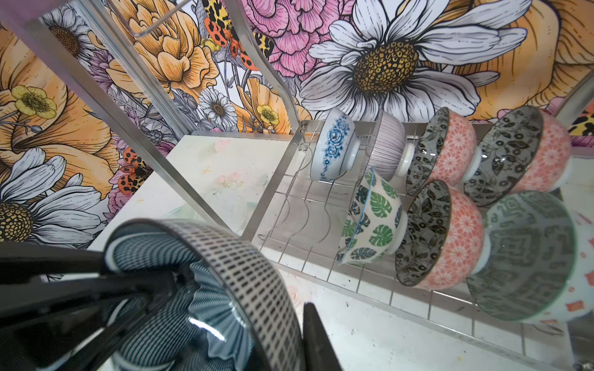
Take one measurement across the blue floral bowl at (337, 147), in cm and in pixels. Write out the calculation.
Physical span ≈ 6.5 cm
Opposite edges: (317, 141), (356, 155)
Span in pixels = √((356 - 317)² + (155 - 141)²) = 41 px
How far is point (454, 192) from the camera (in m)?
0.198
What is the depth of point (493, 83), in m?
0.318
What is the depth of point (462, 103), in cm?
35.4
